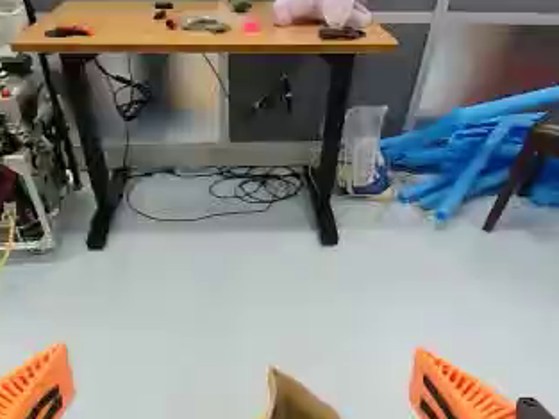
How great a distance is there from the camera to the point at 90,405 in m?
1.015

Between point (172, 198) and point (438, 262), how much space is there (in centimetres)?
109.7

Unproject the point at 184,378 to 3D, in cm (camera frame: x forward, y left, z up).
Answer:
(110.9, 26.2, -47.0)

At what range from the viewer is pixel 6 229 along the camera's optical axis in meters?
1.418

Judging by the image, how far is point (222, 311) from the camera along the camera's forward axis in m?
1.328

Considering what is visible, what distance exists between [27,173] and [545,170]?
2057 millimetres

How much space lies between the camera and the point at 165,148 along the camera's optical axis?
192.3 centimetres

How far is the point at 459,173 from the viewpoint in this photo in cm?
195.0

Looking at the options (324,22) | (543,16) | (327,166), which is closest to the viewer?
(324,22)

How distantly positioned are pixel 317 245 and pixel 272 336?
0.487 meters

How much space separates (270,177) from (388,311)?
89.1 cm

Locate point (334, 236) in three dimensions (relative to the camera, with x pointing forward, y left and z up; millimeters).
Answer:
(1667, -206, -111)

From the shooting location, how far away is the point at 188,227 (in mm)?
1678

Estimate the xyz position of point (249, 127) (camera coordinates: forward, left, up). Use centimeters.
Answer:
(193.1, 14.1, 34.7)

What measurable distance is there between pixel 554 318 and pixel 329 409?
1.064 m

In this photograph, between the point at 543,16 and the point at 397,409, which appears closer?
the point at 397,409

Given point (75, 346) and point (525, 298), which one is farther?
point (525, 298)

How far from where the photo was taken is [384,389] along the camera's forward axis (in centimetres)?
114.3

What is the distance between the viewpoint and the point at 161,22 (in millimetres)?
1370

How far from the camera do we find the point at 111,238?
1.598 meters

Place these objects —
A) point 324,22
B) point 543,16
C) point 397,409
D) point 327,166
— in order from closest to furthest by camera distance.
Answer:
point 397,409
point 324,22
point 327,166
point 543,16

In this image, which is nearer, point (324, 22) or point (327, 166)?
point (324, 22)

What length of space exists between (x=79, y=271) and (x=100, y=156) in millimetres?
433
